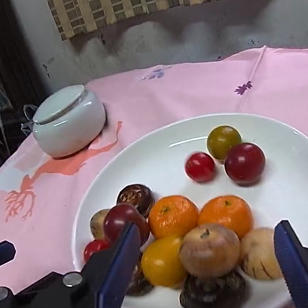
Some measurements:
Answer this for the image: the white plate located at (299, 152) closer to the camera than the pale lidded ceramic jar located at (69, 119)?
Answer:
Yes.
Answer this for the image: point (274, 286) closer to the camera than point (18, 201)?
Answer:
Yes.
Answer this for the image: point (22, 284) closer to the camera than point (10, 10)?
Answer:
Yes.
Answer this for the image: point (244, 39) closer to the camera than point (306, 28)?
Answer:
No.
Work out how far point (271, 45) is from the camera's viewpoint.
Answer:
About 0.813 metres.
